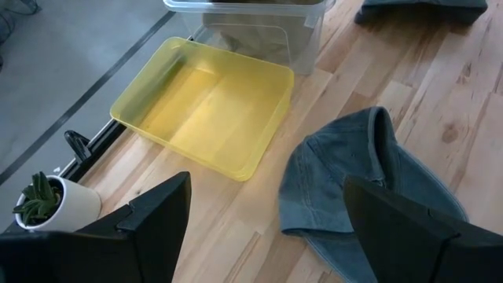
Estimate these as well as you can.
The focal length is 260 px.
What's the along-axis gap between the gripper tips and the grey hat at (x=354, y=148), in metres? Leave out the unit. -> 0.253
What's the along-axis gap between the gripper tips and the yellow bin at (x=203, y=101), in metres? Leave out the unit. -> 0.373
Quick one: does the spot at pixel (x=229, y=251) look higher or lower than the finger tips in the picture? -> lower
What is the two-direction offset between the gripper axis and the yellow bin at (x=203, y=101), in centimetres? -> left by 10.4 and down by 3.3
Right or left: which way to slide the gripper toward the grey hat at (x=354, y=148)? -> right
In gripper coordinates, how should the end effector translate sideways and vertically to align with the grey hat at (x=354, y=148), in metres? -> right by 0.137 and down by 0.080
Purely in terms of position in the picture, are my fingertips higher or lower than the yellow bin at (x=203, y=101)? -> lower
